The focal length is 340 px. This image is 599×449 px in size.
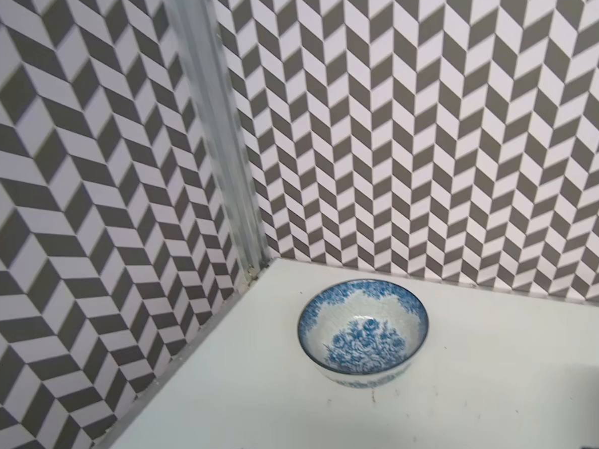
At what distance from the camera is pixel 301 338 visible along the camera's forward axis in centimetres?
33.4

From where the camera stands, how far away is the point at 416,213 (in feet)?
1.403

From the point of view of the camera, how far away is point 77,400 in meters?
0.358

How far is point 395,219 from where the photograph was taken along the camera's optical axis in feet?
1.454

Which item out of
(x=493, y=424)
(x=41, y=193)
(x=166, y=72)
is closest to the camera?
(x=493, y=424)

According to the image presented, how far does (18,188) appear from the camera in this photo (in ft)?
1.013

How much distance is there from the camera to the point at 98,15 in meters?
0.350

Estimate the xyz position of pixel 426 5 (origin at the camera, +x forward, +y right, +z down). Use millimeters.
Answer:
(335, 129, -205)

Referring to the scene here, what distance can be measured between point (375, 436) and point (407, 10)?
1.258ft

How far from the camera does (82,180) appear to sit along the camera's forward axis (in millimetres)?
347

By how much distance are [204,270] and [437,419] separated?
34.0 cm

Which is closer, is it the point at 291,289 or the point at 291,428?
the point at 291,428

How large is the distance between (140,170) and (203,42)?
0.146m

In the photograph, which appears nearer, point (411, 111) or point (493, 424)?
point (493, 424)

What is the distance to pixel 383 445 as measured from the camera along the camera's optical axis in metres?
0.264

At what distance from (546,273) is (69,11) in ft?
1.792

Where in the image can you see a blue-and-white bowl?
(362, 342)

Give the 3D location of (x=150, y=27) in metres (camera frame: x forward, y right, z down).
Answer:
(0.394, -0.137, -0.178)
